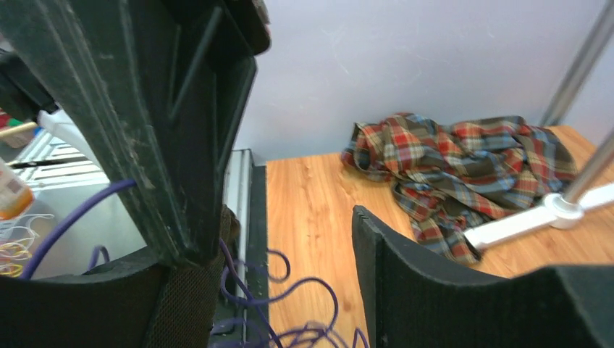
the spot at (528, 57) depth (from camera):
63.6 centimeters.
camera-to-spot at (409, 63) distance:
62.0 centimeters.
the spot at (149, 25) camera distance:
7.4 centimeters.
range to the spot at (114, 96):
7.0 centimeters.
lens-to-spot at (488, 32) distance:
59.1 centimeters.
